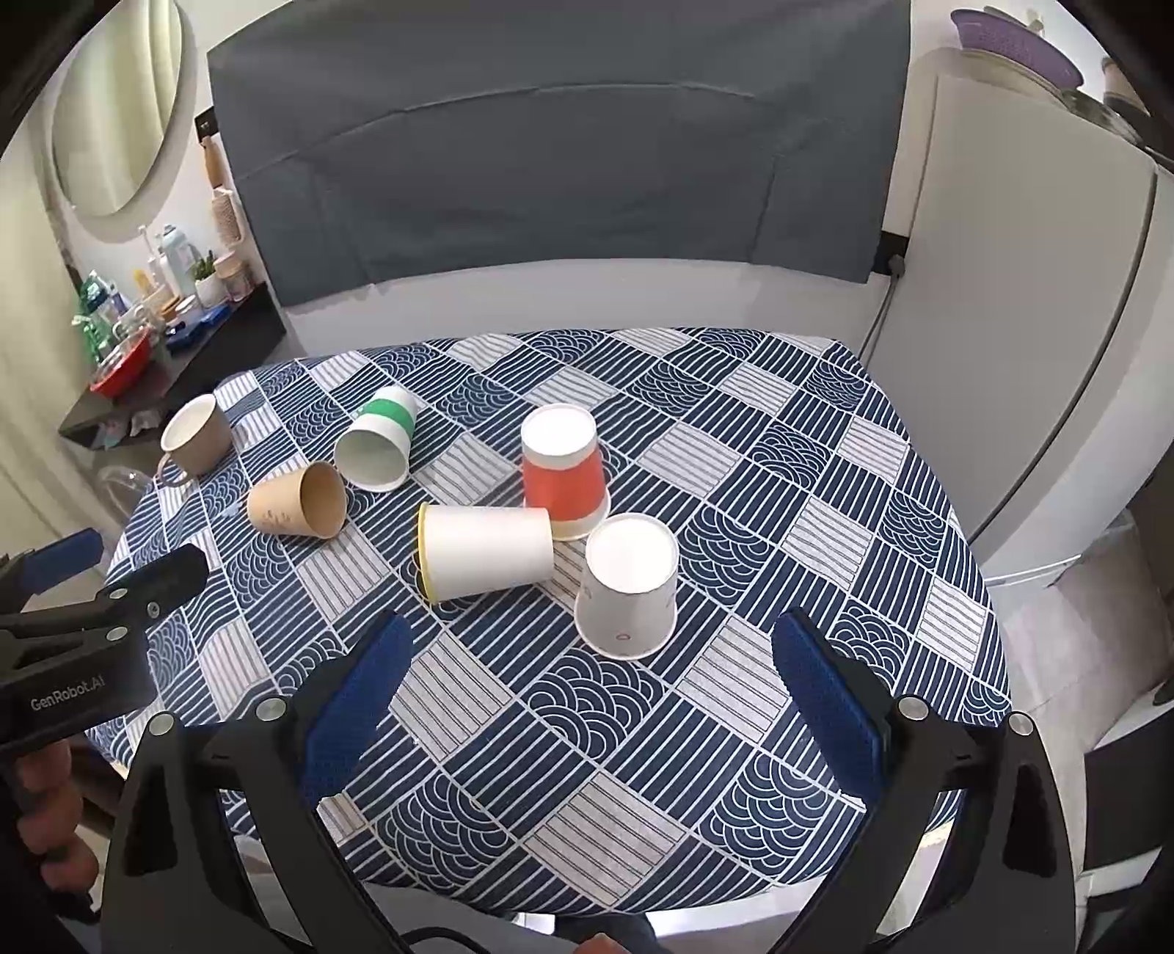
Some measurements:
> Moving sideways at a steady speed, the brown paper cup near (303,501) would exit the picture quickest by heading which way, right or left?
left
> Exchanging the tan mug near (205,439) with the orange cup near (564,481), does the tan mug near (205,439) travel toward the image's right or left side?
right
> Going sideways from the left border of the picture to the tan mug near (205,439), would the path cross the orange cup near (564,481)'s horizontal position?
no
